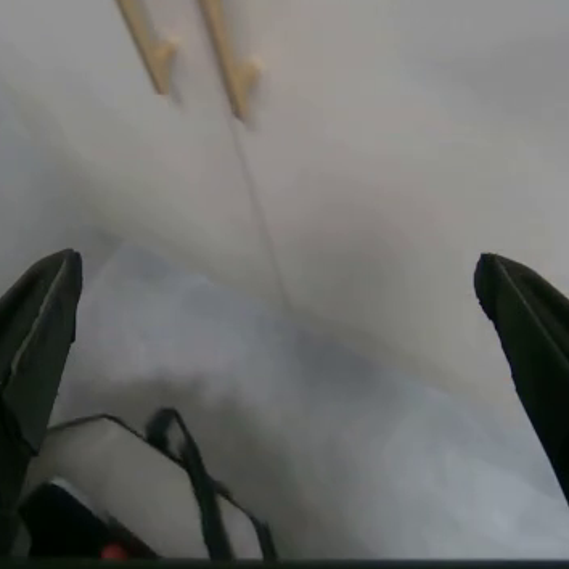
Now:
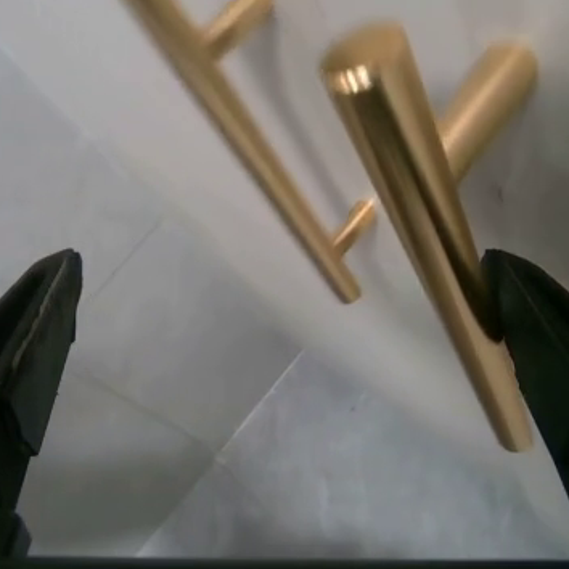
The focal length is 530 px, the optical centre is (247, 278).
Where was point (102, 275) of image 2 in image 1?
out of view
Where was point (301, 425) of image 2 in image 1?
[119, 304]
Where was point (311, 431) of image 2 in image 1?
[127, 307]
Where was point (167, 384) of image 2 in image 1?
[6, 263]
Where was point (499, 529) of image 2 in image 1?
[262, 341]
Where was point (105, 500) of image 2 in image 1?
out of view
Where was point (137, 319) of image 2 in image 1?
out of view
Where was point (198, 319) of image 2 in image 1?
[33, 203]
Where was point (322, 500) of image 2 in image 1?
[139, 353]
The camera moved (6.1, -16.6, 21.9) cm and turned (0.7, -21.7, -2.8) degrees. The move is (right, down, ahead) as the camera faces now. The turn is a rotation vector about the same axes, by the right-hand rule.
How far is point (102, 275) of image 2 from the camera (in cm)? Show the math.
Same point in image 1: out of view, so can't triangulate
Depth: about 55.9 cm
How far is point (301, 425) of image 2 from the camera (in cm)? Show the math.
Same point in image 1: (119, 304)
Lens distortion: small
Without the rotation = (119, 304) rotated by (-0.7, 21.7, 2.8) degrees = (321, 309)
Parallax in y = 309 - 425 = -116 px
Pixels from centre = 309 - 278 = 31 px
Depth = (focal length * move down - pixels from centre * move ahead) / parallax = (530 * (-16.6) - 31 * 21.9) / (-116) = (-8798 - 678.9) / (-116) = -9476.9 / (-116) = 81.7 cm
